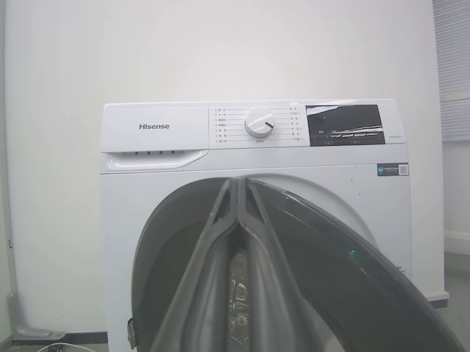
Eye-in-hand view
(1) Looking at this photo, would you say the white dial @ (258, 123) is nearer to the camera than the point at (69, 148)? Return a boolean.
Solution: true
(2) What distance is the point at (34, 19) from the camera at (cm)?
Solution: 97.2
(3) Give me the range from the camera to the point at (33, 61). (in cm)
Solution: 98.0
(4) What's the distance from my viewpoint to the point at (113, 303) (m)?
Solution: 0.450
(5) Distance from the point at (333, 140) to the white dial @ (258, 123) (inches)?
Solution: 5.8
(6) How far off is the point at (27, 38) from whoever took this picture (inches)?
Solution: 38.3
